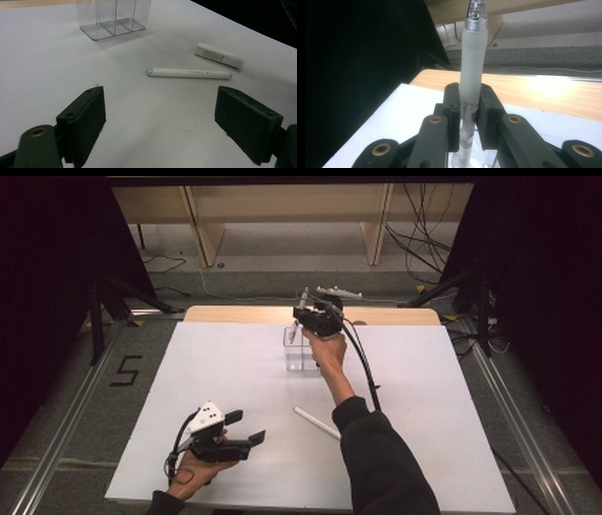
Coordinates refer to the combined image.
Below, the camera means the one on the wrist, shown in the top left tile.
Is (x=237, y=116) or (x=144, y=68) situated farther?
(x=144, y=68)

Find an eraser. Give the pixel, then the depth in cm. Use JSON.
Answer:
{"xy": [220, 55], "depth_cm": 28.0}

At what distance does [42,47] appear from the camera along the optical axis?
0.751 feet

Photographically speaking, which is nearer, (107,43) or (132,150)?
(132,150)

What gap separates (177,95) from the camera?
211mm

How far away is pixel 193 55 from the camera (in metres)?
0.296

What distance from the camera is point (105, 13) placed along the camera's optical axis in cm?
24.5

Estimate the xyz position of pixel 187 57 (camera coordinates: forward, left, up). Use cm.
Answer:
(28.8, -7.5, 5.1)

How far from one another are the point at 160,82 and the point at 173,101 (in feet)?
0.117

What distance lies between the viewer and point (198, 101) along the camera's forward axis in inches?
8.33

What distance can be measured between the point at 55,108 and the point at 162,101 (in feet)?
0.404

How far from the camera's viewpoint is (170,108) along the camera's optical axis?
7.61 inches

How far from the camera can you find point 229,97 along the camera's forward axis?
0.086 m

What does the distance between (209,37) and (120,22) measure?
0.223 m

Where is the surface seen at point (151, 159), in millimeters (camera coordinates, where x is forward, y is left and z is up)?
(144, -2, -71)

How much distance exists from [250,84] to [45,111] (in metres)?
0.306

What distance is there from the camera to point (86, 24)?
260 mm

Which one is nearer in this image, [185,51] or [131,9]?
[131,9]
